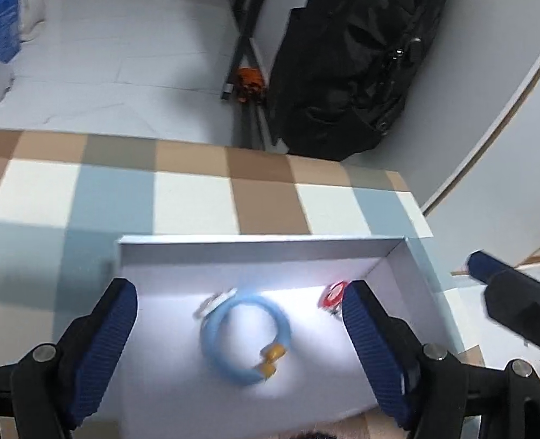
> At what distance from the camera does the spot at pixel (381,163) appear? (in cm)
I'd estimate 56.7 cm.
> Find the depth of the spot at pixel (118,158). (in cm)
It's roughly 25.4 cm from the lens.
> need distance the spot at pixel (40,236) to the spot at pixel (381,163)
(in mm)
~533 mm
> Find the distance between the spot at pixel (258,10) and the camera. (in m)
Maybe 0.888 m.
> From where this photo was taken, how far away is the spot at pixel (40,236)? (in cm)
I'd estimate 18.6 cm.
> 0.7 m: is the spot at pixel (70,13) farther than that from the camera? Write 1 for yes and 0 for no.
1
